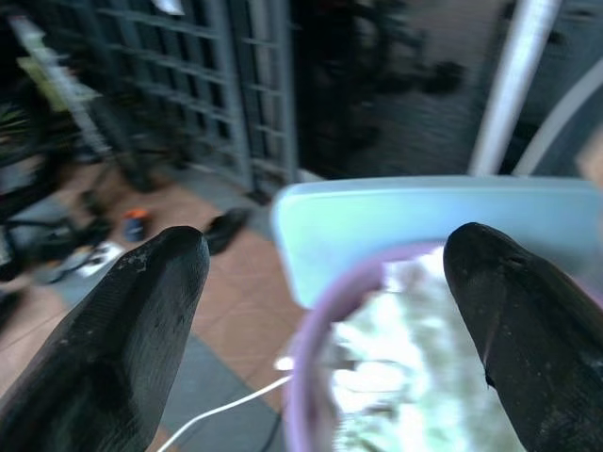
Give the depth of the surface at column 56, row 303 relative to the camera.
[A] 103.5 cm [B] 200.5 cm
[A]
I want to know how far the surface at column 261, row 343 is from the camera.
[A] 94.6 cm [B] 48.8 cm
[A]
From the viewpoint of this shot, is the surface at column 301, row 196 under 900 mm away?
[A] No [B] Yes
[B]
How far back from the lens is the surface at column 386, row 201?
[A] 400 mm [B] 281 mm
[A]
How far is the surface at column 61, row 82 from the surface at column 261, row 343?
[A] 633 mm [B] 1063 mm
[B]
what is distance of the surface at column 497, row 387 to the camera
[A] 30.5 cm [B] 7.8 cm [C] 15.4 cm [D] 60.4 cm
[B]
